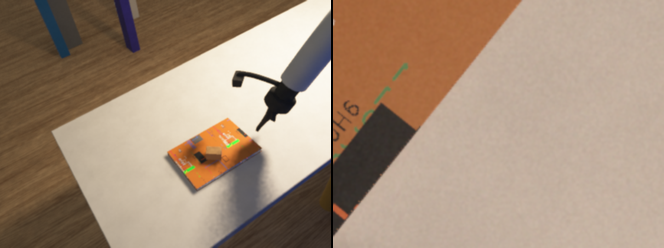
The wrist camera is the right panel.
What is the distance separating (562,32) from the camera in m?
0.17

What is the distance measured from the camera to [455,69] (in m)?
0.16

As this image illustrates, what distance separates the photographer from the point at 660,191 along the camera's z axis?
0.17 m

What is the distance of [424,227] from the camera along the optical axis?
17.3cm

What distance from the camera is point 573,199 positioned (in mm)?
174
